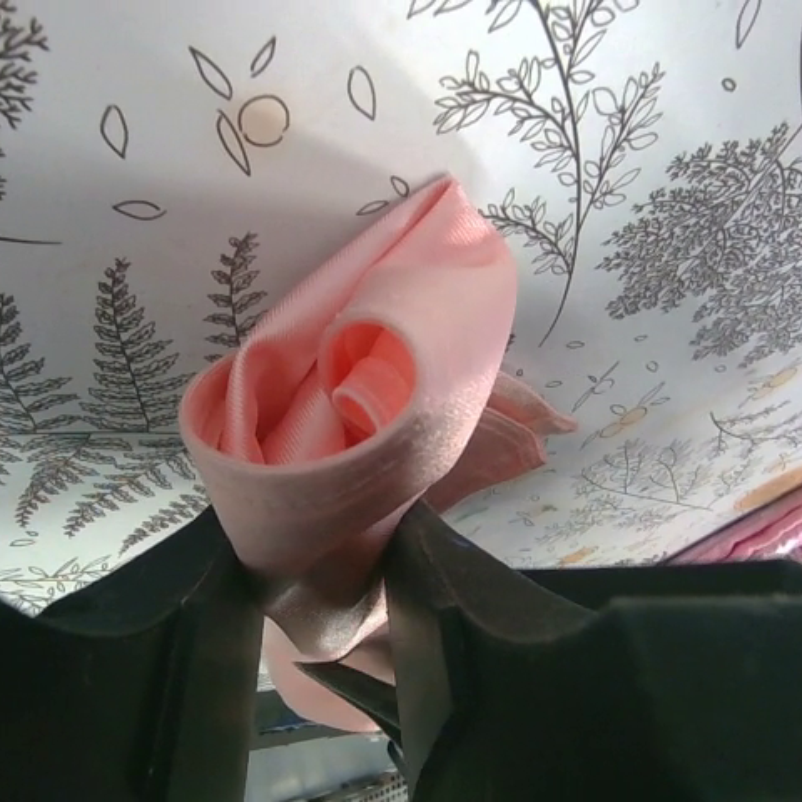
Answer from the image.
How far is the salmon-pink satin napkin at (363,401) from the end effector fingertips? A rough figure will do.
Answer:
approx. 0.05 meters
